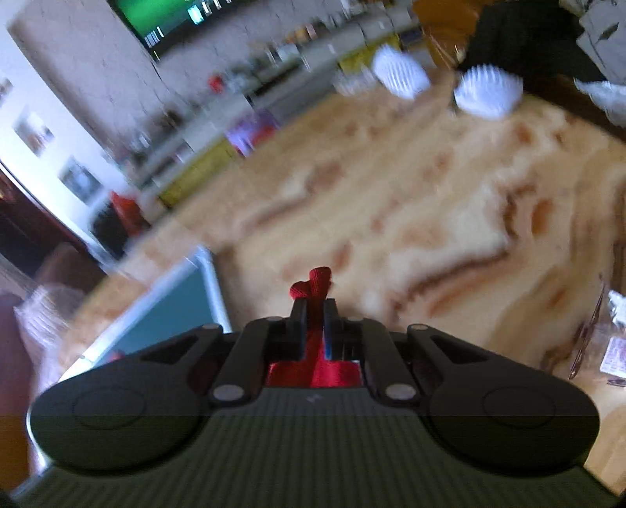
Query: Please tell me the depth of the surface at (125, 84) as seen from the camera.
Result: Roughly 146.7 cm.
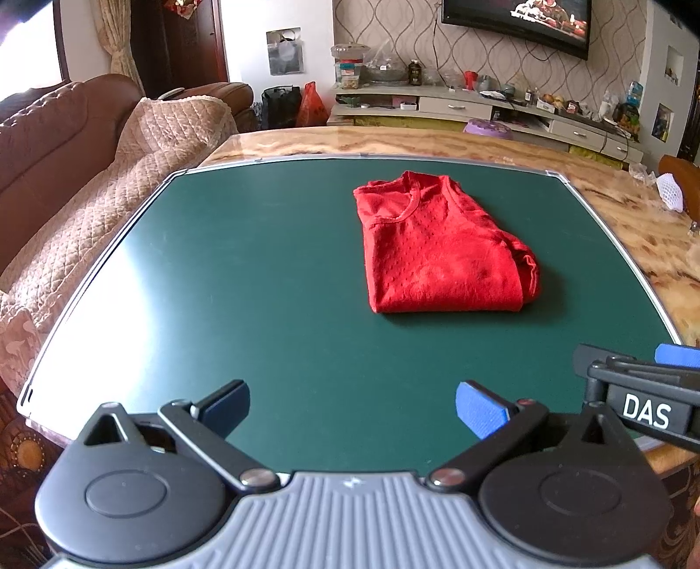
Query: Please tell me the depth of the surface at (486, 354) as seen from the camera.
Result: Roughly 29.5 cm.
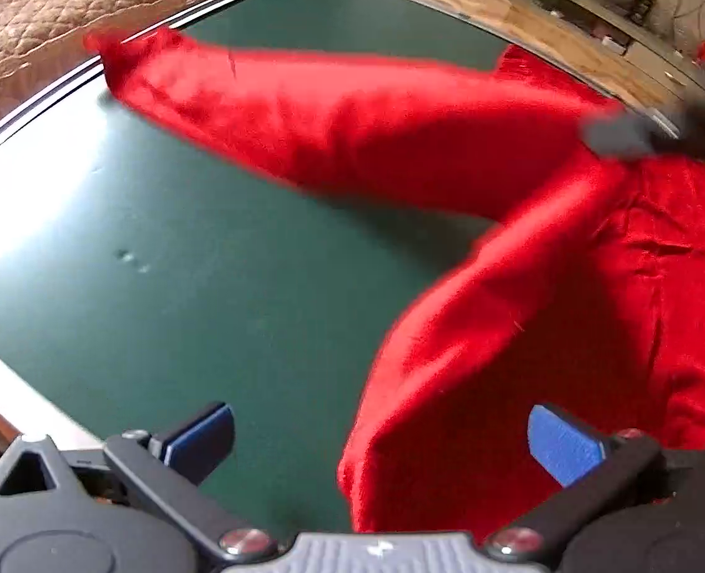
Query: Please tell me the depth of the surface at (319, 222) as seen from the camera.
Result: Roughly 24.2 cm.
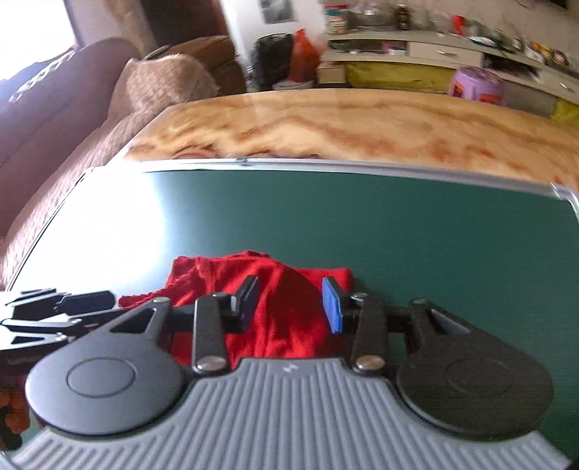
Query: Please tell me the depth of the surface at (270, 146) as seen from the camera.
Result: Roughly 37.2 cm.
